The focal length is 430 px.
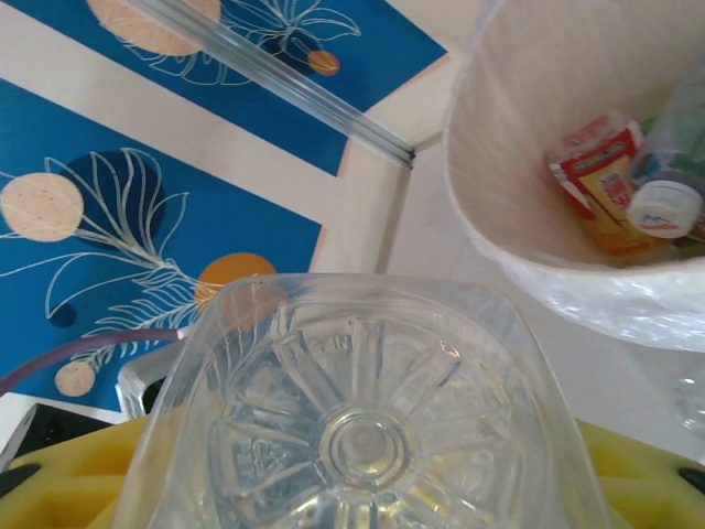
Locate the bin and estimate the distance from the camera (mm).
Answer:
(495, 143), 308 mm

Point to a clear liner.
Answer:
(617, 298)

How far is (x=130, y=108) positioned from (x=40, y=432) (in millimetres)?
623

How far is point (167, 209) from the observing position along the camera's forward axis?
716 millimetres

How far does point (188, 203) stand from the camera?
0.735m

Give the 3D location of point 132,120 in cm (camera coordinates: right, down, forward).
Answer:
(-35.5, -23.5, 70.1)

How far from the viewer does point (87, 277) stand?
64.7 centimetres

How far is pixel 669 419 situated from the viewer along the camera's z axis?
377 mm

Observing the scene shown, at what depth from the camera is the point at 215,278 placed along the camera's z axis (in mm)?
746

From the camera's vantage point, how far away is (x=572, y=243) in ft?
1.029

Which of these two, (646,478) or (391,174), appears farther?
(391,174)

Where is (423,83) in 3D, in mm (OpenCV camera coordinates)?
(131, -324, 770)

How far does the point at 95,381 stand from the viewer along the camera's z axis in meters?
0.639

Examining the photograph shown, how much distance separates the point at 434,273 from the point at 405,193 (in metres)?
0.264

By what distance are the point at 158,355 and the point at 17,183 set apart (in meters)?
0.603

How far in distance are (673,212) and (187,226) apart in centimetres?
67.1

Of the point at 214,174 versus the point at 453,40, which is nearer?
the point at 453,40

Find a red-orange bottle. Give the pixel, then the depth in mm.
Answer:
(602, 183), 293 mm

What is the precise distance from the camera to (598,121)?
31.1 centimetres

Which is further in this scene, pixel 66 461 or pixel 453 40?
pixel 453 40
